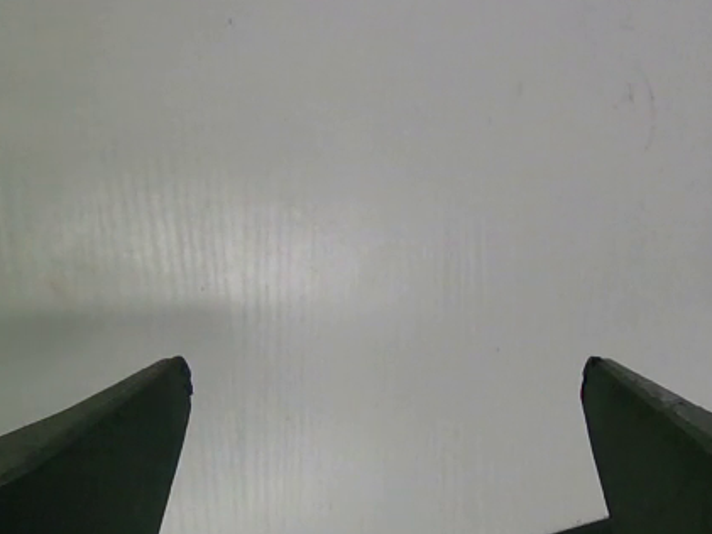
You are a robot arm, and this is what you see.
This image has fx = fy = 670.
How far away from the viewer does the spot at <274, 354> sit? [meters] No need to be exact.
0.27 meters

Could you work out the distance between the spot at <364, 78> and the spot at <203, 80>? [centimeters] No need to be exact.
7 centimeters

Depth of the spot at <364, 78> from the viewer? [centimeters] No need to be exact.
28 centimeters

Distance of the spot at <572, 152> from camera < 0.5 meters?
yep

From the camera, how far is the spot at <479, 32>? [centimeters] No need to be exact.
31 centimeters

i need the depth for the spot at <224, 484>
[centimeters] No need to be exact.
26 centimeters

